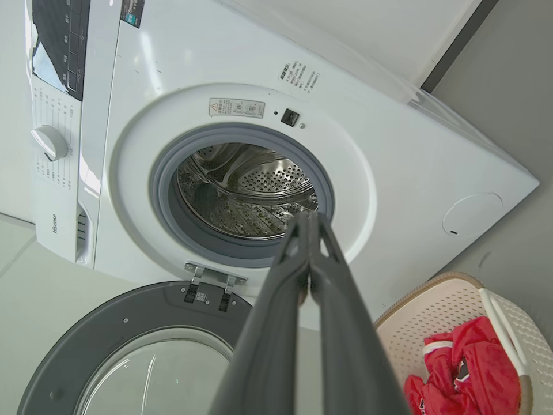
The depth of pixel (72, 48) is 0.391 meters.
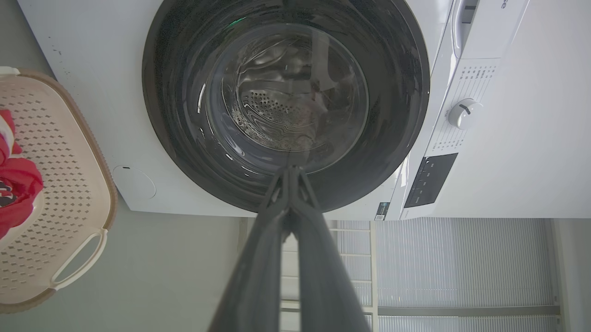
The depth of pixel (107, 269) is 0.588 meters.
